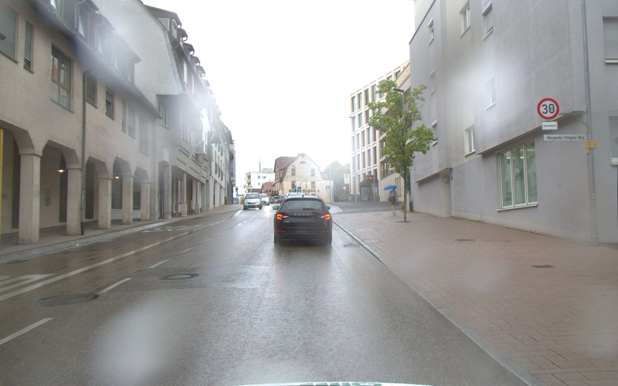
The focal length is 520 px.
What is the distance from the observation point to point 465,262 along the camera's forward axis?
1144 cm

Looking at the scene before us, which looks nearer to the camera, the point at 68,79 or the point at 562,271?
the point at 562,271

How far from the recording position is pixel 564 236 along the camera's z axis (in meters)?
15.5

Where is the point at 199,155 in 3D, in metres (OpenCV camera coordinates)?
(-9.02, -2.56, 40.96)

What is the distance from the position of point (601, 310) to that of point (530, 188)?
492 inches

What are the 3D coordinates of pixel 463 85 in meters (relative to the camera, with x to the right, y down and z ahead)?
(7.12, -4.75, 24.71)

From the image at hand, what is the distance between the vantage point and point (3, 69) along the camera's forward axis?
49.9 ft

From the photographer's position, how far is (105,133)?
23575mm

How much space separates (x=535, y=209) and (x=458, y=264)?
7.73 m

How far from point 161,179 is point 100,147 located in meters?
15.6

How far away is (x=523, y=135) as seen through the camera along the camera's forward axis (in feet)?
59.0

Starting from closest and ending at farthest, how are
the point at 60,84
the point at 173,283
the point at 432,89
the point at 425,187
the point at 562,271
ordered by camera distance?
the point at 173,283
the point at 562,271
the point at 60,84
the point at 432,89
the point at 425,187

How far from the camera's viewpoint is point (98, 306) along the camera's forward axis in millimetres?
7428

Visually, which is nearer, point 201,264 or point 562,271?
point 562,271

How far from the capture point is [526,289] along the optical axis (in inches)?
321

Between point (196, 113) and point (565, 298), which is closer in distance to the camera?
point (565, 298)

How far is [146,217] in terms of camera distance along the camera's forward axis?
3095 cm

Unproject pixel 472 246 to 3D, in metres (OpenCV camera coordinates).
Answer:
(4.25, 1.45, 13.97)

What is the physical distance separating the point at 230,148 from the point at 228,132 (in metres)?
12.4

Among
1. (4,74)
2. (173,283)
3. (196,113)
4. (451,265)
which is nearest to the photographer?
(173,283)

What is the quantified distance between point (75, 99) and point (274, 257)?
1247 centimetres

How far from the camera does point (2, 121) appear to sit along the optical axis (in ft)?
49.5

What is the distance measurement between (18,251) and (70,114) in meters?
6.37
